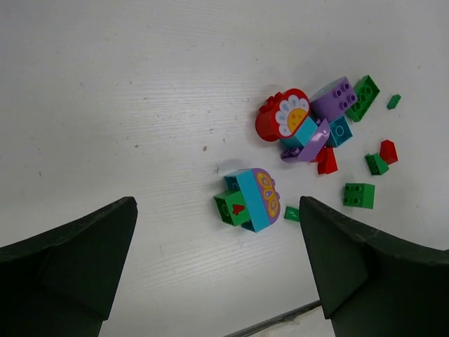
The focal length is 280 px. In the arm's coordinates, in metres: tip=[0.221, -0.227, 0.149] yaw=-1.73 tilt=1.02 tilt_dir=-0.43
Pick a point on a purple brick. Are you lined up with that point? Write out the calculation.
Purple brick: at (330, 103)
Spot straight below the gripper: (165, 198)
Offset right in the image ≈ 0.184 m
Offset up in the image ≈ 0.110 m
Image right, in the arm's axes = (cos(yaw), sin(yaw)) = (cos(-1.73), sin(-1.73)) = (-0.159, -0.987)
Image up, in the arm's axes = (-sin(yaw), cos(yaw)) = (0.987, -0.159)
Move = offset right * image right + offset up * image up = 0.184 * (-0.159, -0.987) + 0.110 * (0.987, -0.159) = (0.079, -0.199) m
Target = tip + move = (0.221, -0.227) + (0.079, -0.199) = (0.300, -0.426) m
Length of the move = sqrt(0.079^2 + (-0.199)^2) = 0.214 m
Lined up (within 0.02 m)? 0.214 >= 0.02, so no
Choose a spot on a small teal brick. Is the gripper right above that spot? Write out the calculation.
Small teal brick: at (303, 135)
Spot straight below the gripper: (165, 198)
Offset right in the image ≈ 0.149 m
Offset up in the image ≈ 0.070 m
Image right, in the arm's axes = (cos(yaw), sin(yaw)) = (cos(-1.73), sin(-1.73)) = (-0.159, -0.987)
Image up, in the arm's axes = (-sin(yaw), cos(yaw)) = (0.987, -0.159)
Move = offset right * image right + offset up * image up = 0.149 * (-0.159, -0.987) + 0.070 * (0.987, -0.159) = (0.045, -0.158) m
Target = tip + move = (0.221, -0.227) + (0.045, -0.158) = (0.266, -0.385) m
Length of the move = sqrt(0.045^2 + (-0.158)^2) = 0.164 m
Lined up (within 0.02 m)? 0.164 >= 0.02, so no
